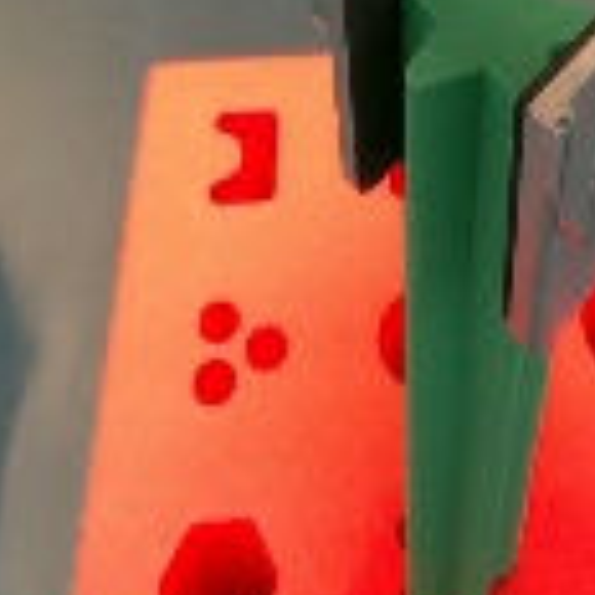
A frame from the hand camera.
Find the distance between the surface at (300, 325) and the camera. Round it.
29 centimetres
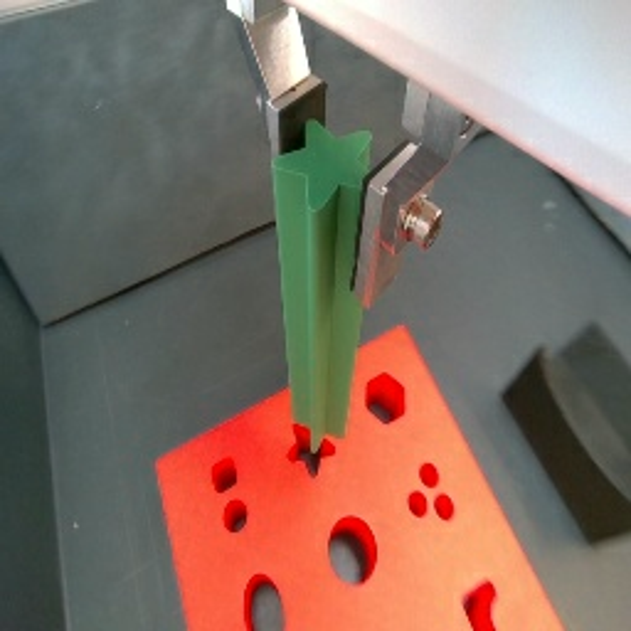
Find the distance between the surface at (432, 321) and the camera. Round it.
42 centimetres
